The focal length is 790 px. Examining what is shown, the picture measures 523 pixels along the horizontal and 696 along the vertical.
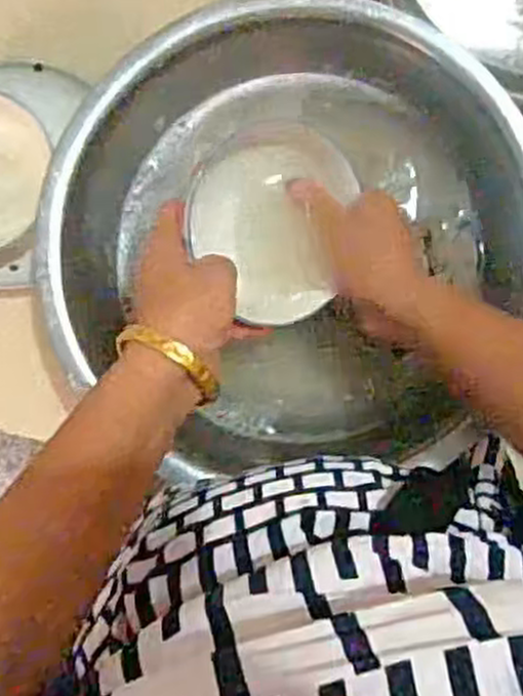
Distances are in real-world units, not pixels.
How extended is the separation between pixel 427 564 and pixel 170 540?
0.445 feet

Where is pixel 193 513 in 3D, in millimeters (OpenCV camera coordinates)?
(-33, 82, 433)

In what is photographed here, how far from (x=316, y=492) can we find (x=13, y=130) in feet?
1.260

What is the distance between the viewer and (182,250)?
1.452 feet

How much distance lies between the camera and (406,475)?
0.442 meters

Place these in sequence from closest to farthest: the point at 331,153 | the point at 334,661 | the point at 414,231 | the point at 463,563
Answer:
the point at 334,661 → the point at 463,563 → the point at 331,153 → the point at 414,231

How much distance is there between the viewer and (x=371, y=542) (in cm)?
35.3

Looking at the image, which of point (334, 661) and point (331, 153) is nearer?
point (334, 661)

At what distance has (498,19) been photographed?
613mm

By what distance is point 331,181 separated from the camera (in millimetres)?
495

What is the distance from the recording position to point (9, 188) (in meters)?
0.625

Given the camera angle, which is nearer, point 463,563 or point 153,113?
point 463,563

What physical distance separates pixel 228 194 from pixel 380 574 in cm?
26.8

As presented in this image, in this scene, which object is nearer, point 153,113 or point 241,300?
point 241,300

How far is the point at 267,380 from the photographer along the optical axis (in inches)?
23.63

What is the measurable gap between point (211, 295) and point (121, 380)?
71 millimetres

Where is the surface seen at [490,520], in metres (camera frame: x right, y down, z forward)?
(0.124, 0.091, 0.432)

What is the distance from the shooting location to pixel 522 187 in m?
0.525

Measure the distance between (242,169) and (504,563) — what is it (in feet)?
0.922

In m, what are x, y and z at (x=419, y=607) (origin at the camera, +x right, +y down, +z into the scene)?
(0.051, 0.081, 0.264)

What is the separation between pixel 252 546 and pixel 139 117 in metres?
0.342

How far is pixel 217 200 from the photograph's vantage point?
19.94 inches

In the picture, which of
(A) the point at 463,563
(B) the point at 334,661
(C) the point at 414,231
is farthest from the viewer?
(C) the point at 414,231
